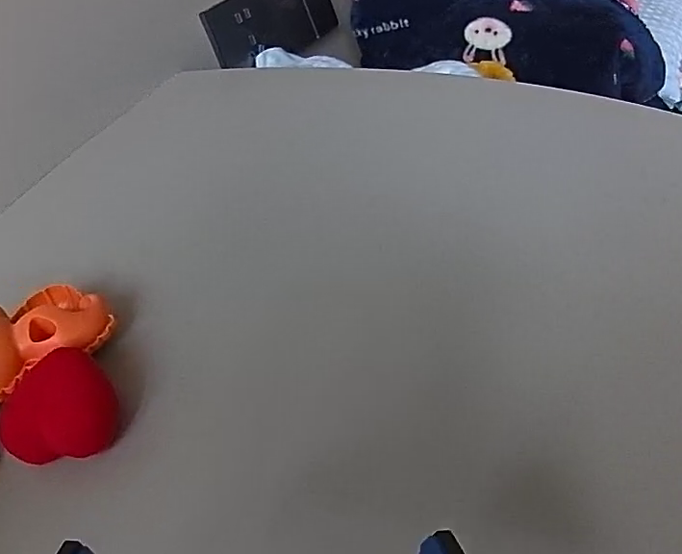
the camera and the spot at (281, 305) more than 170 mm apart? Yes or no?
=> yes
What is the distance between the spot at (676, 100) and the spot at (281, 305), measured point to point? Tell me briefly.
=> The estimated distance from the spot at (281, 305) to the spot at (676, 100) is 63.5 cm.
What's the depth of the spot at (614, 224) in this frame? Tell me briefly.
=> Along the camera's viewing axis, the spot at (614, 224) is 21.8 cm out.
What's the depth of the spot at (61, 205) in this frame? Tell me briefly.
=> The camera sees the spot at (61, 205) at a depth of 34.4 cm.
